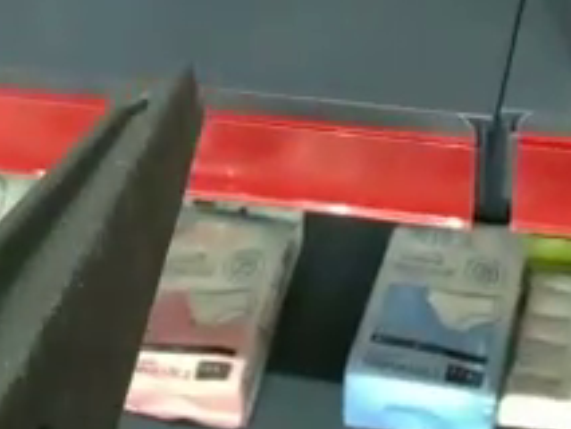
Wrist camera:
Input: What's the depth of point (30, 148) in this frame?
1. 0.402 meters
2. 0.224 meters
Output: 1
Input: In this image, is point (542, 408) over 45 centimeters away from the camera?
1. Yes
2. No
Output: 1
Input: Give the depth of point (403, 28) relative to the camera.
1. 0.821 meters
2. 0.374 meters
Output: 2
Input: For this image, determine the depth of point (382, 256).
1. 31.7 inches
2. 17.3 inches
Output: 1
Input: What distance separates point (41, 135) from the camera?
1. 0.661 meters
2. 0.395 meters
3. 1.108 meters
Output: 2
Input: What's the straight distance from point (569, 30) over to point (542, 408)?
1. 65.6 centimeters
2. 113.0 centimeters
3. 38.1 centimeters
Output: 3
